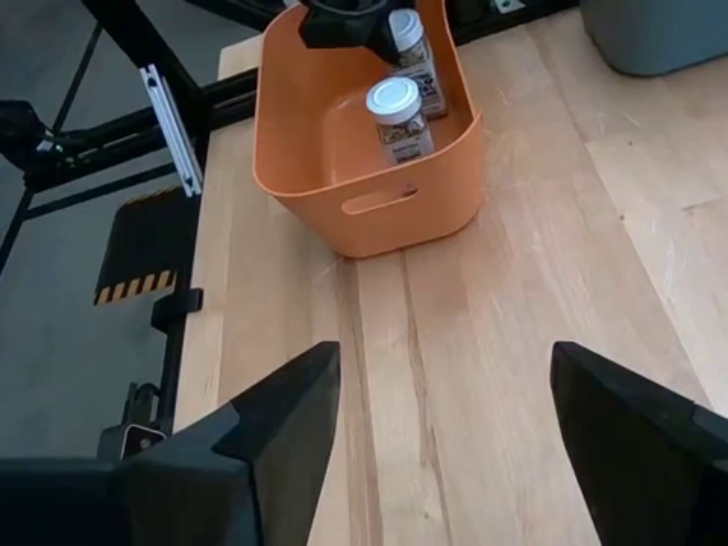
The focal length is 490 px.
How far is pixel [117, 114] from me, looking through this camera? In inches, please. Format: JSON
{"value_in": 101.5}

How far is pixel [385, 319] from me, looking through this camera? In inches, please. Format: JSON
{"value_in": 16.7}

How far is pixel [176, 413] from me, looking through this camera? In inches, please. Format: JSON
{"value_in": 17.7}

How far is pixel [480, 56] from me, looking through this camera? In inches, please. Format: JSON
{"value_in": 22.0}

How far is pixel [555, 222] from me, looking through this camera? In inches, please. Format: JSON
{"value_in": 16.3}

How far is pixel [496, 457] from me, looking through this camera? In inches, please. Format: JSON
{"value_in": 13.2}

